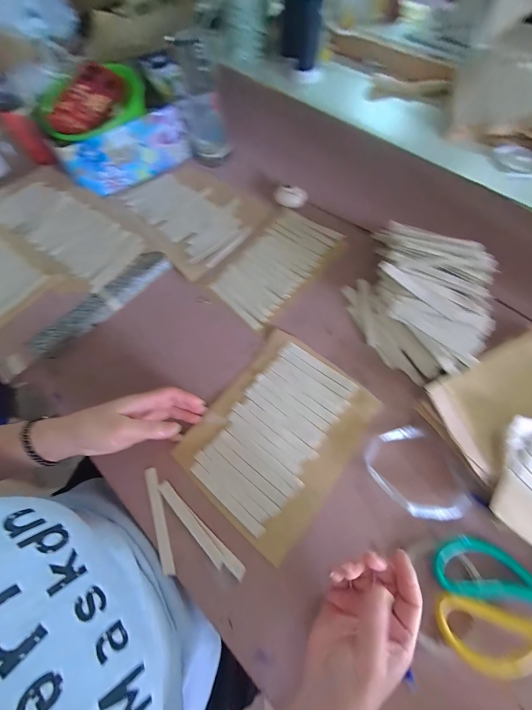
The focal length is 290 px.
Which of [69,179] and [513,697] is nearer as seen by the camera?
[513,697]

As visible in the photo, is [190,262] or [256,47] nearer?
[190,262]

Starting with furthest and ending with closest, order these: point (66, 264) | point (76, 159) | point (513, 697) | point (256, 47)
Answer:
1. point (256, 47)
2. point (76, 159)
3. point (66, 264)
4. point (513, 697)

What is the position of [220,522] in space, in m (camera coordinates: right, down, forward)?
(-0.054, 0.200, 0.344)

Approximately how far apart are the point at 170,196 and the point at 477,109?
53.5 cm

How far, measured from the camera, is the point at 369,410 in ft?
1.25

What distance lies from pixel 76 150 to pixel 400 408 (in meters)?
0.69

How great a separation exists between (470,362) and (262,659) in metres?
0.41

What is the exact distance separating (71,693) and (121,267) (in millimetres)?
479

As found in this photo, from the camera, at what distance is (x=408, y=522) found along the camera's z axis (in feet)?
1.09

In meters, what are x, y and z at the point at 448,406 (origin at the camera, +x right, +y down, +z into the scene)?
(0.223, 0.063, 0.353)

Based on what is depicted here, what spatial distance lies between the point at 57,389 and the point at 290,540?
1.249 feet

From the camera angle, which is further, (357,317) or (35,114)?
(35,114)

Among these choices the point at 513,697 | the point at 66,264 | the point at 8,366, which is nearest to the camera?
the point at 513,697

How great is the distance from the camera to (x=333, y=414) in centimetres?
38.6

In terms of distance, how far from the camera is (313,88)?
0.58 m

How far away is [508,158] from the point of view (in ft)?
1.45

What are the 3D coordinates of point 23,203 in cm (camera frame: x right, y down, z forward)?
(-46.0, -28.7, 54.6)

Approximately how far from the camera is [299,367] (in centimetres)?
41.3

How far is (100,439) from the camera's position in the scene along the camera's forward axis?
29.9 cm

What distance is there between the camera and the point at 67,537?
0.827 ft

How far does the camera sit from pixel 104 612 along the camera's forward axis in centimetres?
22.7

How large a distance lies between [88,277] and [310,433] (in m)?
0.43
